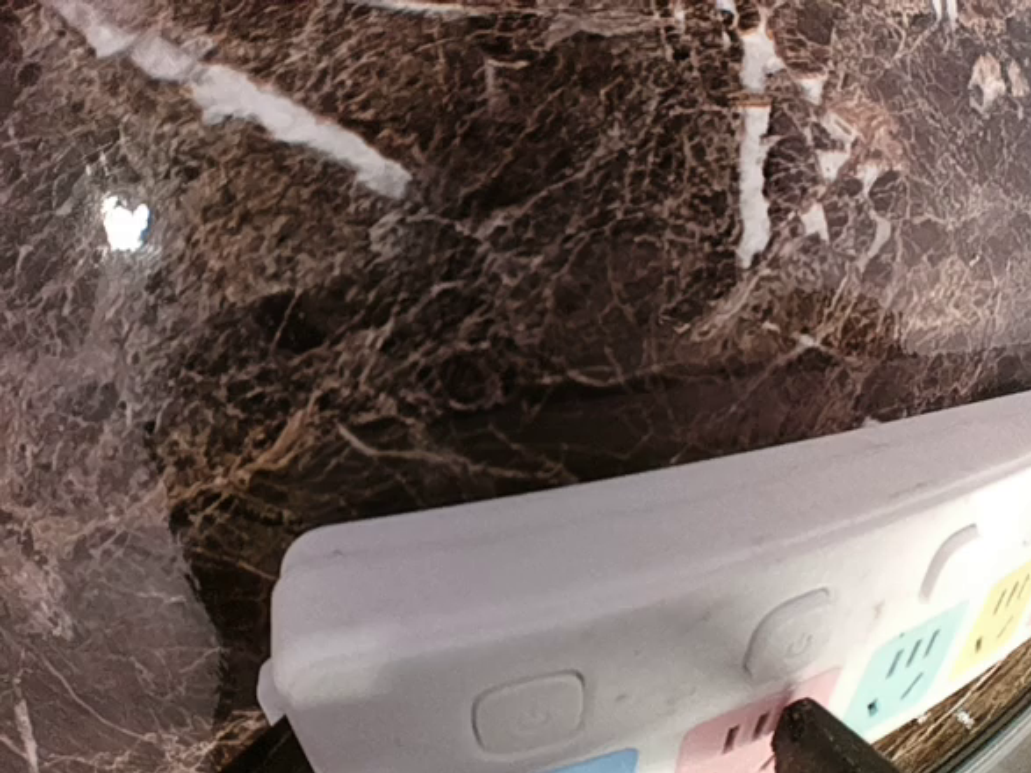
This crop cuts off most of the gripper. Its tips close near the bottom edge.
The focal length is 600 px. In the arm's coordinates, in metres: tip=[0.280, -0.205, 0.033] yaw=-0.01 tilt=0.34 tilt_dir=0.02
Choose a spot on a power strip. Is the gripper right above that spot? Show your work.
Power strip: pixel (571, 663)
Where the gripper would land: (561, 743)
Offset right in the picture: about -0.001 m
Offset up in the picture: about 0.031 m
Picture right, in the arm's axes = (cos(yaw), sin(yaw)) = (cos(-0.01), sin(-0.01)) = (1.000, -0.010)
Picture up, in the arm's axes = (-sin(yaw), cos(yaw)) = (0.010, 1.000)
Move = offset right * picture right + offset up * picture up = -0.001 * (1.000, -0.010) + 0.031 * (0.010, 1.000) = (-0.001, 0.031) m
Goal = tip + move = (0.280, -0.205) + (-0.001, 0.031) = (0.279, -0.174) m
Distance to move = sqrt((-0.001)^2 + 0.031^2) = 0.031 m
Lined up (within 0.02 m)? 0.031 >= 0.02, so no
